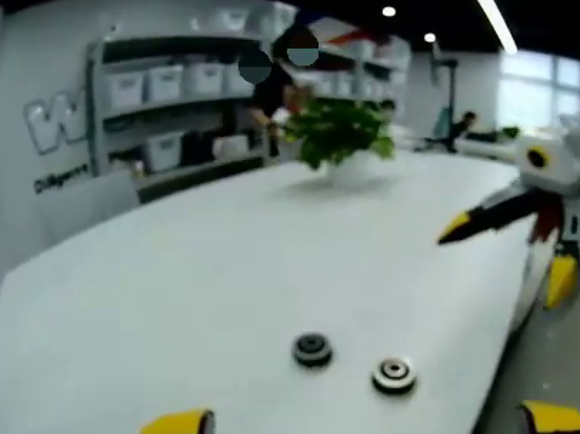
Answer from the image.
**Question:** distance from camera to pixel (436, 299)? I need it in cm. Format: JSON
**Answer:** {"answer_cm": 37.6}

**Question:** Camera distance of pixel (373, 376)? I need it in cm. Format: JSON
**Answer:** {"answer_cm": 25.4}

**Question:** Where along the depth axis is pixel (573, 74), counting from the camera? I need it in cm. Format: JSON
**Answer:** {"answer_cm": 281.4}

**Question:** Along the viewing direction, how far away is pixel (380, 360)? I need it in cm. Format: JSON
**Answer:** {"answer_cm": 26.4}

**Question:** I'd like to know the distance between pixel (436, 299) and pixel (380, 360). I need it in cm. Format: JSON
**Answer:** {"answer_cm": 16.3}

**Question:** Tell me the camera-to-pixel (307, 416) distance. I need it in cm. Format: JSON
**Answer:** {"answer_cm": 23.5}

